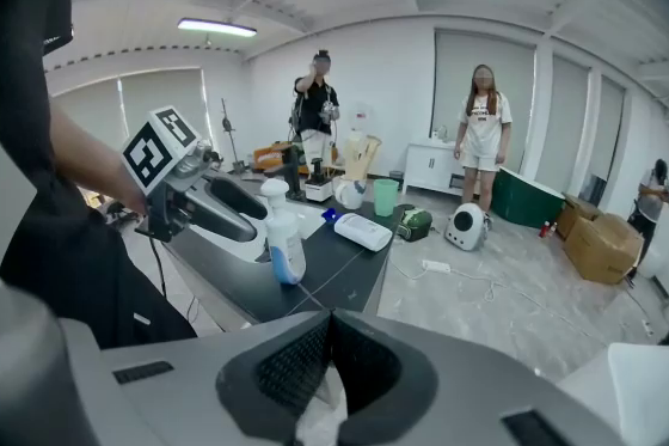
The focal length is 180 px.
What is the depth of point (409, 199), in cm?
244.7
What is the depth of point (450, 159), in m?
2.106
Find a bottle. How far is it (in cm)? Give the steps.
Pixel: (289, 263)
Opposite edges: (268, 234), (297, 228)
Apparent span = √((297 − 268)² + (234 − 228)²) = 30 px
Real span ≈ 4.2 cm
Depth = focal length × real span / apparent span = 180 × 4.2 / 30 = 25.2 cm
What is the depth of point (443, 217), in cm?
198.5
